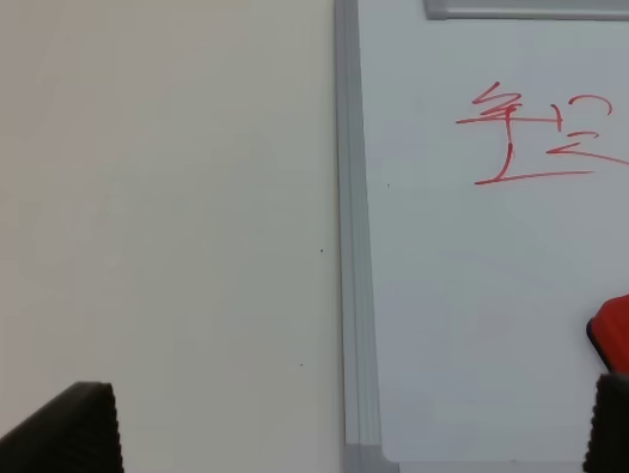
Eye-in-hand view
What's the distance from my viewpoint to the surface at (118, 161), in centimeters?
around 43.2 centimeters
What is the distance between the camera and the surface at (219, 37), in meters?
around 0.502 meters
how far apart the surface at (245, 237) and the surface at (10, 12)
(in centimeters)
around 26.3 centimeters
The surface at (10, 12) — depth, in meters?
around 0.515 meters
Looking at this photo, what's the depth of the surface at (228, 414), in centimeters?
around 34.0 centimeters
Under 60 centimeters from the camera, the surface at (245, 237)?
yes
